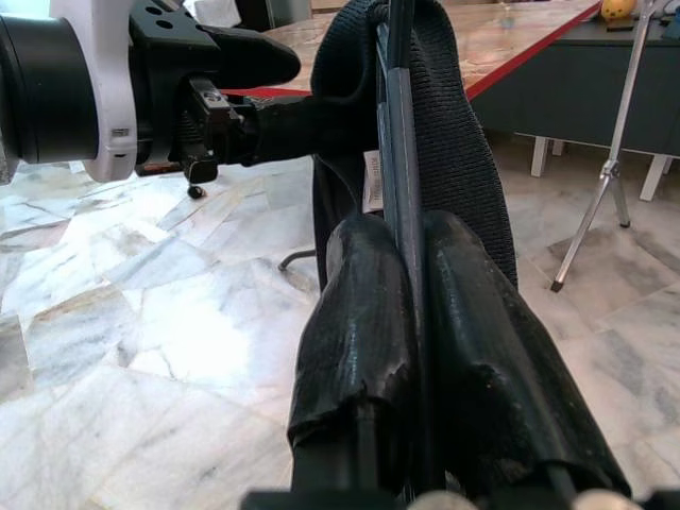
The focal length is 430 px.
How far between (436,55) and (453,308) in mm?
90

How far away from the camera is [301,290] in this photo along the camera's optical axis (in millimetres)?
1349

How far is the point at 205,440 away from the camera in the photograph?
0.976 meters

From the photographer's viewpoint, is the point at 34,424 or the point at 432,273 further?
the point at 34,424

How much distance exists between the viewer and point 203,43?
0.511 feet

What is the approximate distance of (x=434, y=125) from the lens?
0.120m

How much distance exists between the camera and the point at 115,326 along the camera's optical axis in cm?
132.7

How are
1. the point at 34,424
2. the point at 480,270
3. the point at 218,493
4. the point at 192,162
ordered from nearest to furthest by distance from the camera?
the point at 480,270
the point at 192,162
the point at 218,493
the point at 34,424

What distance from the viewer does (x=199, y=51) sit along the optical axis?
155 mm

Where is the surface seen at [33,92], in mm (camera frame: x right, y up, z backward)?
(-98, 51, -134)

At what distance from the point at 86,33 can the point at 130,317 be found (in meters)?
1.381

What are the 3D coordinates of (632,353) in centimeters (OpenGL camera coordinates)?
(69.1, -23.7, -101.9)

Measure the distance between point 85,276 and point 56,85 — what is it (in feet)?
5.479

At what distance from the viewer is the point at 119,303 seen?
1.416 metres

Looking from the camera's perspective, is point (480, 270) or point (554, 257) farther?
point (554, 257)

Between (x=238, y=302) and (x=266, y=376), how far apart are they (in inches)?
12.70

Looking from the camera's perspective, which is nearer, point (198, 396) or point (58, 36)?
point (58, 36)

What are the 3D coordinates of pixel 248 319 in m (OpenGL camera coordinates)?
(-0.279, -0.196, -1.274)

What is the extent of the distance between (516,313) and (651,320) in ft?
4.231

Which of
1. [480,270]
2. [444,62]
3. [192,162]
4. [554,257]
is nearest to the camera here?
[480,270]

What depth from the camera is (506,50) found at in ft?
2.537

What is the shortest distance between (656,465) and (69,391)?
4.495 ft

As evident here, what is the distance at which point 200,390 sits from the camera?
1.087 metres
